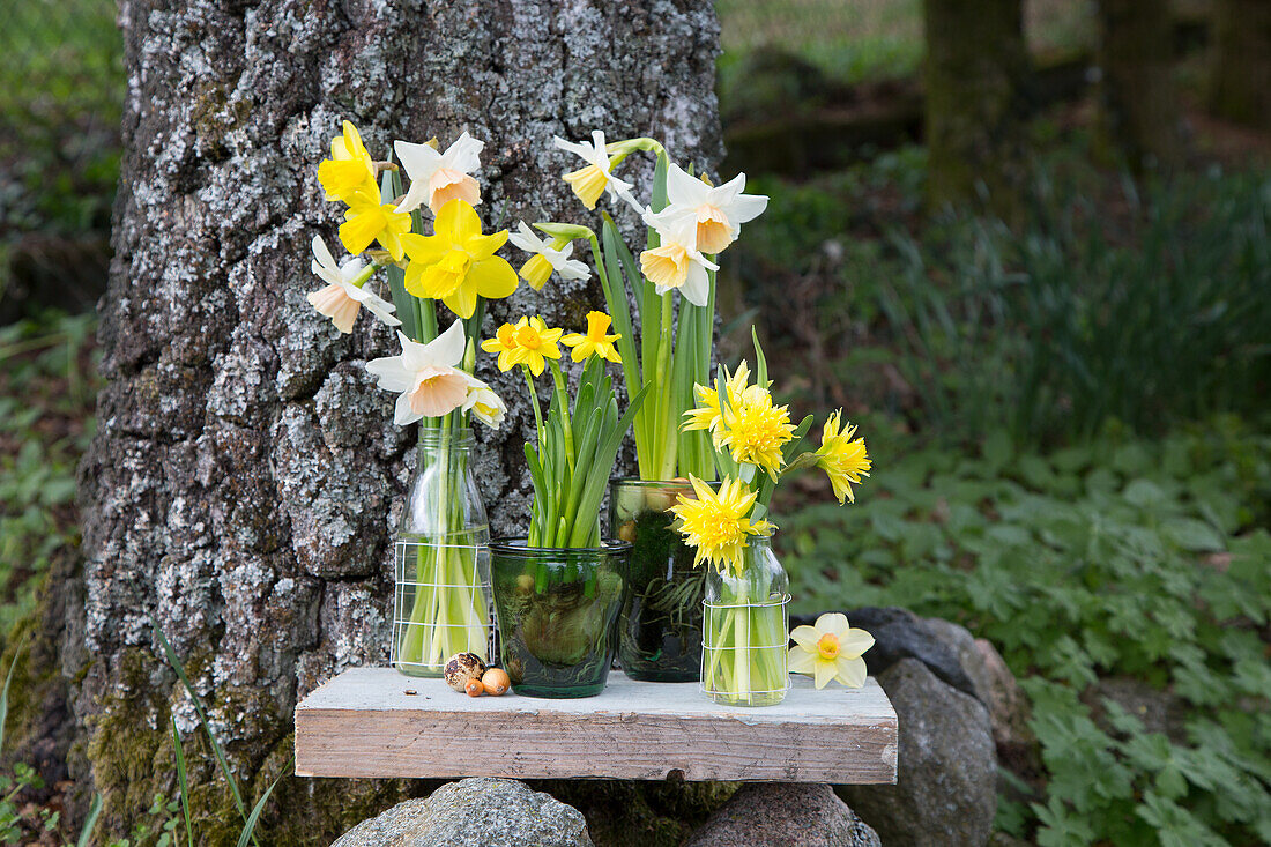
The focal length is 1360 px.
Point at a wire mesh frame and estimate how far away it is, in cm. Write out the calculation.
Position in the image: (431, 628)
Endpoints: (421, 673), (448, 543)
Apparent size = sqrt((448 - 421)^2 + (673 - 543)^2) = 133 px
Physical size: about 9.9 cm
Distance from the camera = focal length * physical size / apparent size = 1360 * 9.9 / 133 = 101.2 cm
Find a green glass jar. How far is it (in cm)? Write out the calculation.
Position in the image: (658, 582)
Endpoints: (645, 481), (668, 680)
Apparent size = sqrt((668 - 645)^2 + (680 - 481)^2) = 200 px
Physical size: about 14.8 cm
Distance from the camera = focal length * physical size / apparent size = 1360 * 14.8 / 200 = 100.6 cm
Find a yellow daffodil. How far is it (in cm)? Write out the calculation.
Position in the image: (458, 261)
Endpoints: (407, 217), (505, 296)
Apparent size = sqrt((505 - 407)^2 + (296 - 217)^2) = 126 px
Physical size: about 8.5 cm
Distance from the camera = focal length * physical size / apparent size = 1360 * 8.5 / 126 = 91.7 cm
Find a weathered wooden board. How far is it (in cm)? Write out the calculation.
Position in the image: (592, 734)
Endpoints: (296, 729), (891, 738)
Apparent size = sqrt((891 - 296)^2 + (738 - 729)^2) = 595 px
Physical size: about 40.4 cm
Distance from the camera = focal length * physical size / apparent size = 1360 * 40.4 / 595 = 92.3 cm
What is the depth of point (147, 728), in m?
1.12
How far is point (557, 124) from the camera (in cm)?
110.1
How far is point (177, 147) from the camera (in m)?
1.10
